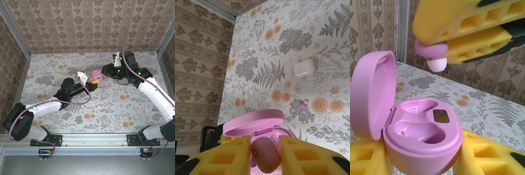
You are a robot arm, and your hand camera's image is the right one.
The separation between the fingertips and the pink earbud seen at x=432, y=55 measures 5 cm.
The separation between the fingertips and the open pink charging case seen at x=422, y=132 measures 2 cm.
